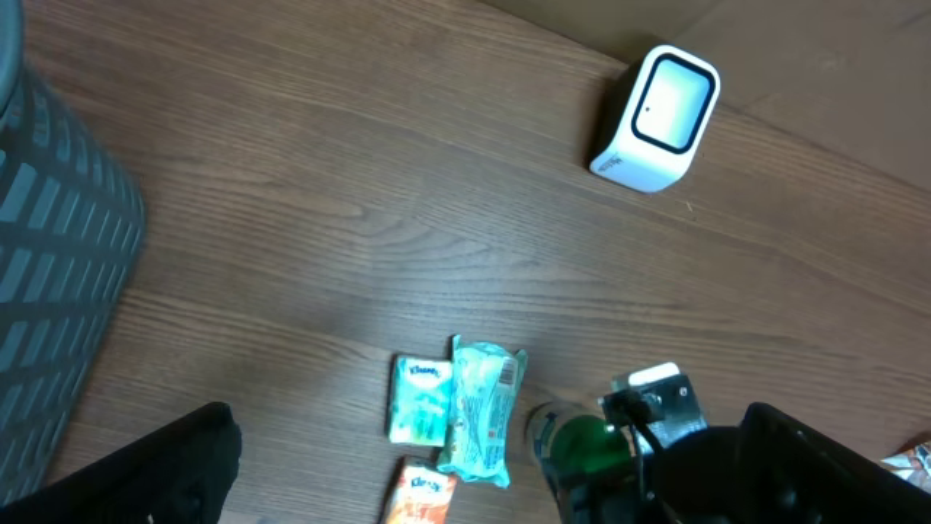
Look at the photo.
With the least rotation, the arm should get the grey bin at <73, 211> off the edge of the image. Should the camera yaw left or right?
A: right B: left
A
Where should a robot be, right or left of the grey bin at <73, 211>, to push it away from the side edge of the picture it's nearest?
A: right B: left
B
